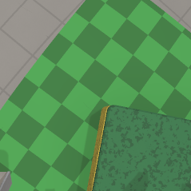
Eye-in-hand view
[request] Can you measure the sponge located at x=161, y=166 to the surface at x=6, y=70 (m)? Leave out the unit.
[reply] 0.12
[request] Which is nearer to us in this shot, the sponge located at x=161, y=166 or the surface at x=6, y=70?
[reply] sponge located at x=161, y=166
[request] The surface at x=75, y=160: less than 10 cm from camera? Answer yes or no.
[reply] No.
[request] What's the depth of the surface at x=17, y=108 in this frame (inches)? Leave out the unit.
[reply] 8
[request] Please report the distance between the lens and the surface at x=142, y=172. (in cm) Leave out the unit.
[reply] 17
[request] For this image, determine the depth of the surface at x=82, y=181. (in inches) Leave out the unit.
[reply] 8
